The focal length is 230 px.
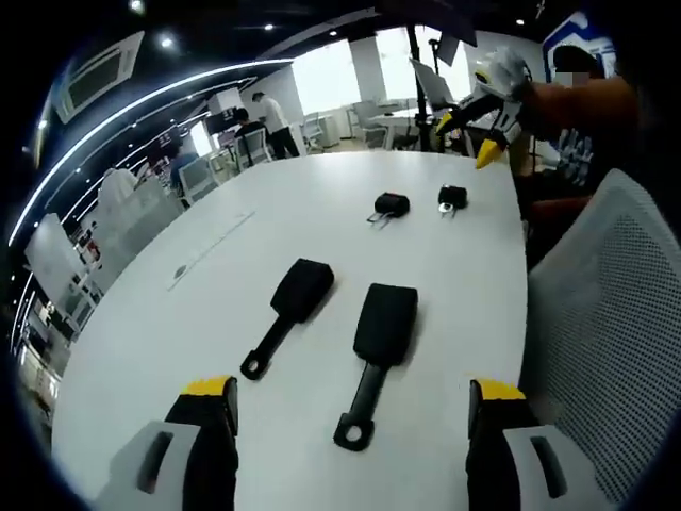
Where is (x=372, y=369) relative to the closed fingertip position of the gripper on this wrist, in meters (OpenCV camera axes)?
(0.014, 0.024, 0.059)

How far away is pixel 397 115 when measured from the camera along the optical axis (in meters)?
1.686

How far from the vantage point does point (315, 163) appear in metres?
0.667

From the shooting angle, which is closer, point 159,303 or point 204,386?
point 204,386

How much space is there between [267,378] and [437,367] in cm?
15.7

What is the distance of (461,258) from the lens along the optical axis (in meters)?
0.257

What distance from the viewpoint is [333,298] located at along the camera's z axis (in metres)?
0.248

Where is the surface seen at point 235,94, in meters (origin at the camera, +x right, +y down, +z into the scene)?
(-2.254, -3.421, 2.910)

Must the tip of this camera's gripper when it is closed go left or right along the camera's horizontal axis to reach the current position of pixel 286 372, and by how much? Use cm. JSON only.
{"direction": "left", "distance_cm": 6.5}

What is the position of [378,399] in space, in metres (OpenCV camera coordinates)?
(0.021, 0.105, 0.162)

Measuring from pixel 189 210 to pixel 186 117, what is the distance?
17.081 feet

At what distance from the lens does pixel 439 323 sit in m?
0.202

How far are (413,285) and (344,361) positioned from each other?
110mm

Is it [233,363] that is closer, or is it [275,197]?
[233,363]

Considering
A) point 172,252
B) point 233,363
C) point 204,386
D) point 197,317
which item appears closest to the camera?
point 204,386

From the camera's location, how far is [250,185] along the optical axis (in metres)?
0.639

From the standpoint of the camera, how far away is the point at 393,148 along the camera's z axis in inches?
74.69

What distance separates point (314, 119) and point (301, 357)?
165.89 inches

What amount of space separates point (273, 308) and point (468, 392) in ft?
0.670

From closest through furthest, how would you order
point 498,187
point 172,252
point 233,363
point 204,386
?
point 204,386 < point 233,363 < point 498,187 < point 172,252

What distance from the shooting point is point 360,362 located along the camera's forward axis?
0.621 feet

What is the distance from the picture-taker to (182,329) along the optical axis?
0.249 m

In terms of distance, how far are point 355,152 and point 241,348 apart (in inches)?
26.94

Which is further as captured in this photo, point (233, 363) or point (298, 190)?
point (298, 190)

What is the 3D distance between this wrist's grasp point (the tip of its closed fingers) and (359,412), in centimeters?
6.4

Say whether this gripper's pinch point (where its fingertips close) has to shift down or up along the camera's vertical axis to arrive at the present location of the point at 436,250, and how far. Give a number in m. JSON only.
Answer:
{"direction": "up", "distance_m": 0.085}

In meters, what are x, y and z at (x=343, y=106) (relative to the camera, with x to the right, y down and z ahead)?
(-0.176, -3.164, 3.512)
